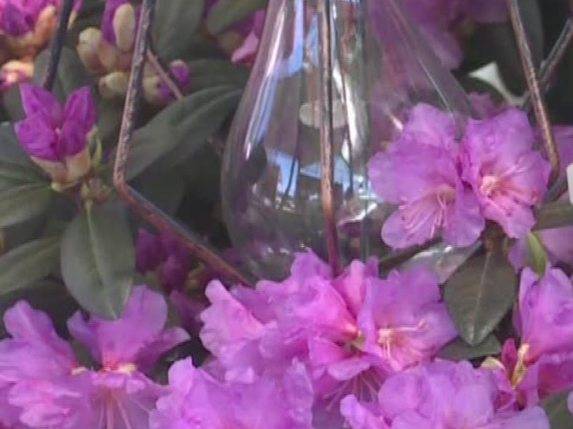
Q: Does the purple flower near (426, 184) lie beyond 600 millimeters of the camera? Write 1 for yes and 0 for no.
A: 1
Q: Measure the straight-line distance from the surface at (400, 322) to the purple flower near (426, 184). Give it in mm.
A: Approximately 48 millimeters
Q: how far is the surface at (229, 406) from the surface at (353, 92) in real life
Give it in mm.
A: Approximately 145 millimeters
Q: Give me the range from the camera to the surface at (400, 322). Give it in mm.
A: Approximately 822 millimeters
